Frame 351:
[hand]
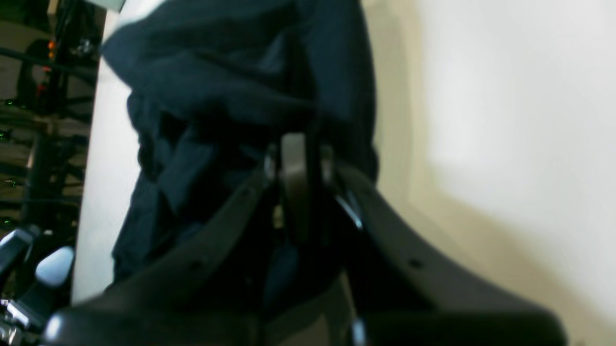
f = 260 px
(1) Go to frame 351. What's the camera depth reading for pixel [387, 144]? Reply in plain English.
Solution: 14.6 centimetres, roughly.
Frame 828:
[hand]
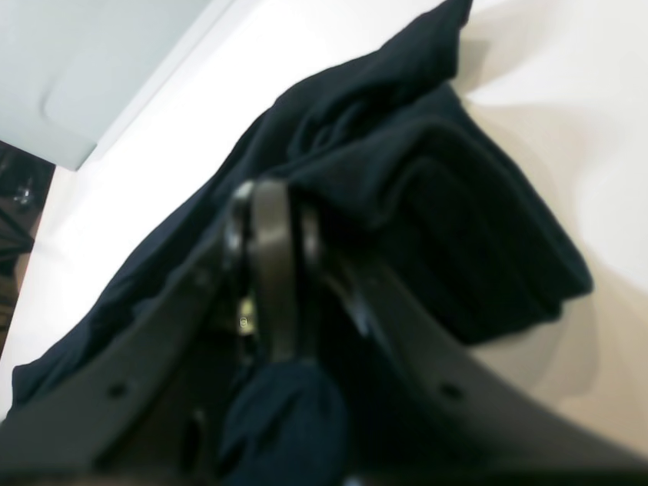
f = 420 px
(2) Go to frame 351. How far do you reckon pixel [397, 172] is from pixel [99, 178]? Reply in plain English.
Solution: Looks like 56.5 centimetres.
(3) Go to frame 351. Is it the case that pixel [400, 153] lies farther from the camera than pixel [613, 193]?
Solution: Yep
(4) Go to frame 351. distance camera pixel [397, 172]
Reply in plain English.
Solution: 14.5 centimetres or so.
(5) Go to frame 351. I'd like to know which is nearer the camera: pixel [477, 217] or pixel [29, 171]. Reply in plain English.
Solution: Pixel [477, 217] sits closer.
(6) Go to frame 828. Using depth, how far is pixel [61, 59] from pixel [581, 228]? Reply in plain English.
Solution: The distance is about 68.8 centimetres.
